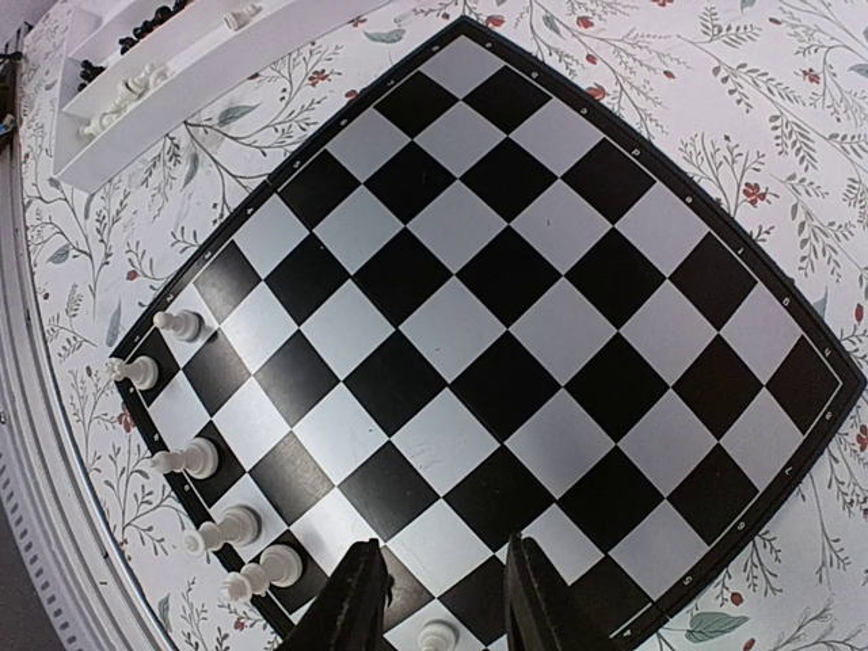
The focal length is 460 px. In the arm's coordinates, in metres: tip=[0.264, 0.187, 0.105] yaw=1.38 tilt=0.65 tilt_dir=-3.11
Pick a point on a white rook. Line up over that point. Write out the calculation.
White rook: at (278, 568)
Spot straight below the gripper: (476, 495)
Offset right in the image ≈ -0.082 m
Offset up in the image ≈ -0.034 m
Image right, in the arm's axes = (cos(yaw), sin(yaw)) = (cos(1.38), sin(1.38)) = (0.190, 0.982)
Image up, in the arm's axes = (-sin(yaw), cos(yaw)) = (-0.982, 0.190)
Move = offset right × image right + offset up × image up = -0.082 × (0.190, 0.982) + (-0.034) × (-0.982, 0.190) = (0.018, -0.087) m
New position = tip + move = (0.264, 0.187) + (0.018, -0.087) = (0.282, 0.100) m
Distance to move = √(0.018² + (-0.087)²) = 0.089 m
Lined up to begin with (within 0.02 m)? 0.089 ≥ 0.02, so no
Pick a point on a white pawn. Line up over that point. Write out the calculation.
White pawn: at (197, 457)
Spot straight below the gripper: (476, 495)
Offset right in the image ≈ -0.124 m
Offset up in the image ≈ 0.011 m
Image right, in the arm's axes = (cos(yaw), sin(yaw)) = (cos(1.38), sin(1.38)) = (0.190, 0.982)
Image up, in the arm's axes = (-sin(yaw), cos(yaw)) = (-0.982, 0.190)
Move = offset right × image right + offset up × image up = -0.124 × (0.190, 0.982) + 0.011 × (-0.982, 0.190) = (-0.034, -0.120) m
New position = tip + move = (0.264, 0.187) + (-0.034, -0.120) = (0.230, 0.067) m
Distance to move = √((-0.034)² + (-0.120)²) = 0.125 m
Lined up to begin with (within 0.02 m)? 0.125 ≥ 0.02, so no
